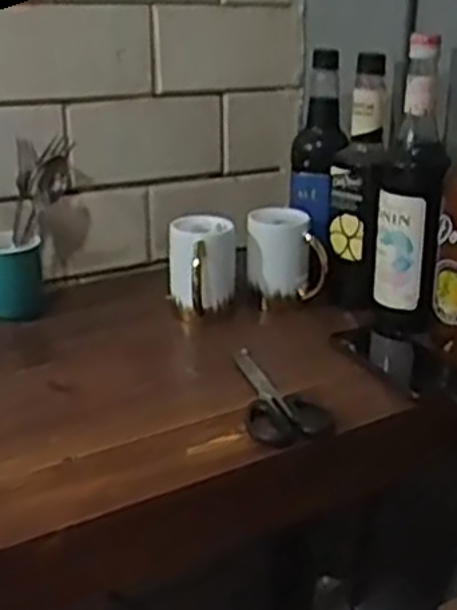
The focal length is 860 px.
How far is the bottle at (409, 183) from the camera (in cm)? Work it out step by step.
Edges: (432, 34), (392, 331)
True size ≈ 31.6 cm
Size in pixels = √((432 − 392)² + (331 − 34)²) = 300 px
Depth = focal length × true size ÷ size in pixels = 860 × 31.6 ÷ 300 = 90.6 cm
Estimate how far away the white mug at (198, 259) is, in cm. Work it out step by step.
Edges: (200, 214), (200, 315)
True size ≈ 10.7 cm
Size in pixels = 315 − 214 = 101 px
Depth = focal length × true size ÷ size in pixels = 860 × 10.7 ÷ 101 = 91.1 cm
